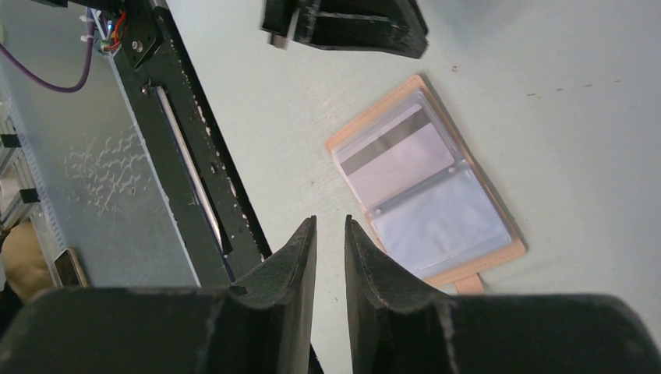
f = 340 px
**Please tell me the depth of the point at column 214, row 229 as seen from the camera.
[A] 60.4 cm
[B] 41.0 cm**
[B]

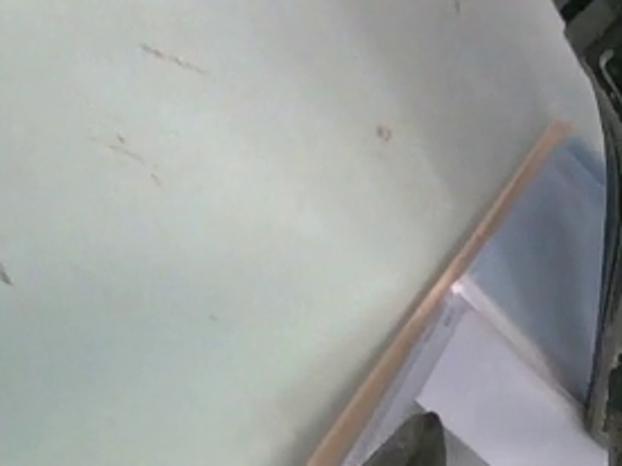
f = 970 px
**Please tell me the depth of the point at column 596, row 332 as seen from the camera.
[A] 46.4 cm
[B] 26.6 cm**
[B]

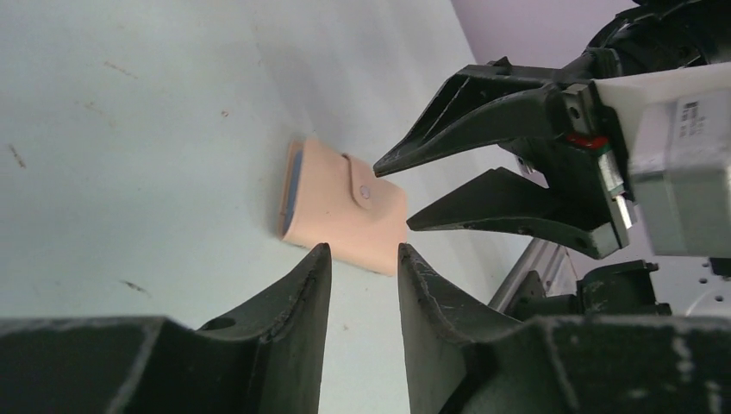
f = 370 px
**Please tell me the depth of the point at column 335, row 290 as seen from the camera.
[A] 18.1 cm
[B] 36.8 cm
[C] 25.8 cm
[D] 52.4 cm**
[C]

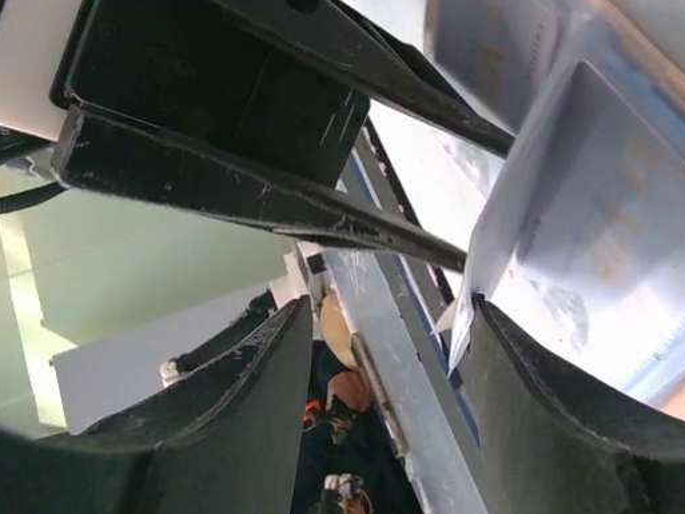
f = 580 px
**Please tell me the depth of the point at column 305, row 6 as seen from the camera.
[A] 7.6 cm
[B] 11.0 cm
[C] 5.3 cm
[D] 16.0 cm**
[D]

